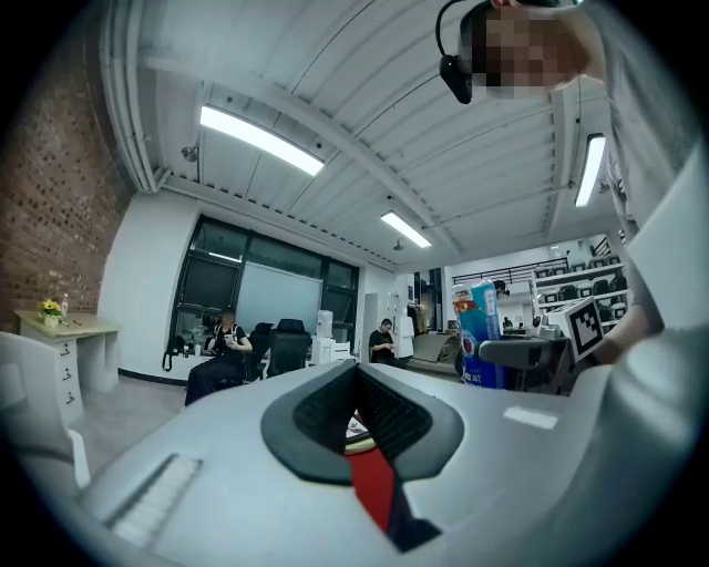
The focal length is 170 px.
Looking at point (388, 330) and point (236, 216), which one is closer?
point (236, 216)

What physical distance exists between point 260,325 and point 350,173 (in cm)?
250.1

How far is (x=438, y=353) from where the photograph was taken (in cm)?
370.4

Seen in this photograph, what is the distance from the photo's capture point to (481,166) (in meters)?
1.457

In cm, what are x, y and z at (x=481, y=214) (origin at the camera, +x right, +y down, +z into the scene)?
(214.2, -108.1, 229.0)

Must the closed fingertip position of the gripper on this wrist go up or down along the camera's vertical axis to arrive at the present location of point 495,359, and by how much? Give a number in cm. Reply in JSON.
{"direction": "down", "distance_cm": 4.0}

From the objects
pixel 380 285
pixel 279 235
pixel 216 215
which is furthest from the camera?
pixel 380 285

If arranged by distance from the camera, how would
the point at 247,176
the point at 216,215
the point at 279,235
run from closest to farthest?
1. the point at 247,176
2. the point at 216,215
3. the point at 279,235

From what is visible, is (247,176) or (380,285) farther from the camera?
(380,285)

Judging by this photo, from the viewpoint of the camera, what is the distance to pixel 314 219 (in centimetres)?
292.2

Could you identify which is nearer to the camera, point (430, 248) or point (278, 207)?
point (278, 207)

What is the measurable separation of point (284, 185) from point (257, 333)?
2.212 meters

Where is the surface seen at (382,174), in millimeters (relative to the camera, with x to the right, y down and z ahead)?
(322, -1134, 1626)

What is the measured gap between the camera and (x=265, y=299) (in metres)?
2.817

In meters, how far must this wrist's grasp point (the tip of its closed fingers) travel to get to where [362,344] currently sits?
3.863

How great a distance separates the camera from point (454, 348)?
12.214 ft

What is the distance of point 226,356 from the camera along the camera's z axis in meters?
1.560

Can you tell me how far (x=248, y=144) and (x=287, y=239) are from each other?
6.094 ft

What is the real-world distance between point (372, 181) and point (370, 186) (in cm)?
10.5

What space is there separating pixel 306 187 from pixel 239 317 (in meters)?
2.308

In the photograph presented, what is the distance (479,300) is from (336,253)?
3597mm

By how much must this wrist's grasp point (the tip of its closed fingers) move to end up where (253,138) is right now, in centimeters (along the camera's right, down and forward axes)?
(-84.6, -123.2, 92.1)

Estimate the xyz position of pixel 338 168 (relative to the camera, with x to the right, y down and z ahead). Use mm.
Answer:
(-176, -1334, 1808)

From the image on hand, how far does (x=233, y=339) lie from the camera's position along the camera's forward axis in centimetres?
153.2

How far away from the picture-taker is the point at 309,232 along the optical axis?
3.137 m

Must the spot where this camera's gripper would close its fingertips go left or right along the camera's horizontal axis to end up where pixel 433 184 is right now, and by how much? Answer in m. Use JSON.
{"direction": "right", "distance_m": 1.047}

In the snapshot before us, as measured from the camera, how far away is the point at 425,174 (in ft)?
5.761
